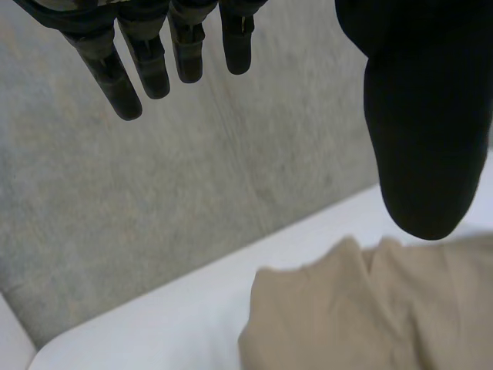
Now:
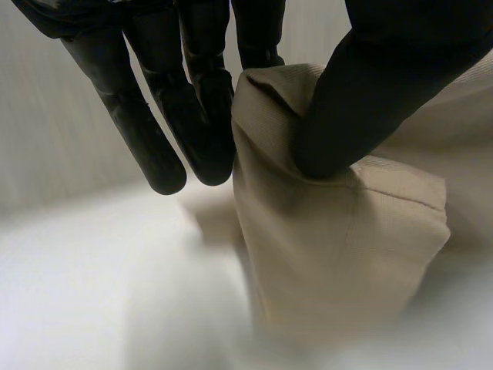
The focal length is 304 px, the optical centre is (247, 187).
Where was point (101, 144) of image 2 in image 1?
[160, 240]
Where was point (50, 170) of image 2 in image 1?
[120, 270]
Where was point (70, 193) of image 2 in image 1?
[138, 287]
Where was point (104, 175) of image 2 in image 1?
[165, 266]
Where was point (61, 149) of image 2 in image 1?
[128, 251]
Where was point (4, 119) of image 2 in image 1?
[81, 234]
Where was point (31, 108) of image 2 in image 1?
[102, 221]
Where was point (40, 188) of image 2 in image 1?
[113, 287]
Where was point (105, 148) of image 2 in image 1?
[164, 243]
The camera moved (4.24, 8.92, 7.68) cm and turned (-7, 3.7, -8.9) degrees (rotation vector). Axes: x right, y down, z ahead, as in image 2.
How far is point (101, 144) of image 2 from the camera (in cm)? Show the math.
In image 1: (160, 240)
Lens distortion: small
Corrected for the turn = (160, 240) rotated by (7, -3.7, 8.9) degrees = (135, 188)
Parallax in y = 188 - 144 = 44 px
Pixels from centre = 188 - 187 = 1 px
Depth = (focal length × move down - pixels from centre × move ahead) / parallax = (304 × 8.92 - 1 × 7.68) / 44 = (2711.68 - 7.68) / 44 = 2704 / 44 = 61.5 cm
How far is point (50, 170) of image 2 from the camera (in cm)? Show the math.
In image 1: (120, 270)
Lens distortion: small
Corrected for the turn = (120, 270) rotated by (7, -3.7, 8.9) degrees = (91, 211)
Parallax in x = 91 - 50 = 41 px
Pixels from centre = 91 - 247 = -156 px
Depth = (focal length × move right - pixels from centre × move ahead) / parallax = (304 × 4.24 - (-156) × 7.68) / 41 = (1288.96 - (-1198.08)) / 41 = 2487.04 / 41 = 60.7 cm
